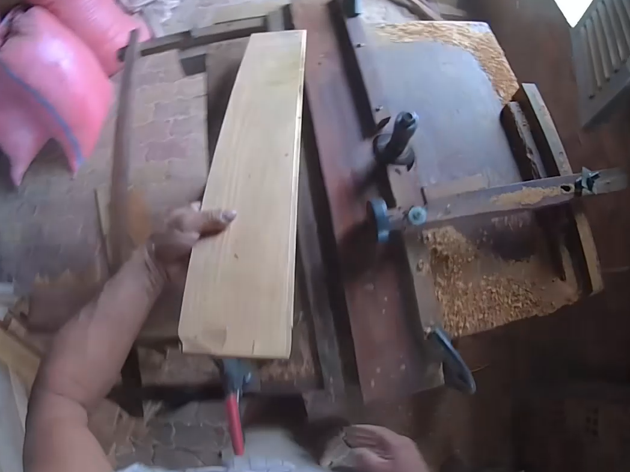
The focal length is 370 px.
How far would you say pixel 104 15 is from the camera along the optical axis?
133.7cm

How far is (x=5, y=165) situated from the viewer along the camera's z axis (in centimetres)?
145.4

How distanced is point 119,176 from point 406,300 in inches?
24.37

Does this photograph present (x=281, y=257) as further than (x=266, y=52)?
No

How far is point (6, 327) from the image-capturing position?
1.14 meters

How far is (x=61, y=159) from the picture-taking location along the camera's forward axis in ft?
4.93

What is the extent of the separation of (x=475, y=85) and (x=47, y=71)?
1688mm

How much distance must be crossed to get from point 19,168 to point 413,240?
1.95 metres

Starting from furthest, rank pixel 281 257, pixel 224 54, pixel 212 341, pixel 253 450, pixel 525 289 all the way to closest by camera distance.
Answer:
pixel 224 54 > pixel 525 289 > pixel 253 450 > pixel 281 257 > pixel 212 341

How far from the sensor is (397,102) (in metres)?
0.77

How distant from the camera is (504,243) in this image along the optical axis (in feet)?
2.23

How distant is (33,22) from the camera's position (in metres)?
1.04

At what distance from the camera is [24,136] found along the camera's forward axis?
141.1 cm

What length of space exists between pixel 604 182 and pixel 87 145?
1.95 m

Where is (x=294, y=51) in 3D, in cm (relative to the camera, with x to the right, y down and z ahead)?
(-4.3, -36.5, 67.1)

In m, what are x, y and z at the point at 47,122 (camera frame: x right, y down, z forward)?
(-1.315, -0.531, 1.406)

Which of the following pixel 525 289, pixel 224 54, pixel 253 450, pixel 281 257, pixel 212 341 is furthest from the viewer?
pixel 224 54

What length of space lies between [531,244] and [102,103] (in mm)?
1802

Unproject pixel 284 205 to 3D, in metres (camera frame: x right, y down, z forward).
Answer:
(-0.039, -0.038, 0.466)

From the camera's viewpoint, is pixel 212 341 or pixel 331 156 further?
pixel 331 156

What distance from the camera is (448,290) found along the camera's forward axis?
2.157 feet

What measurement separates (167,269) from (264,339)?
0.16m

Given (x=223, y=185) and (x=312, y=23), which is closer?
(x=223, y=185)
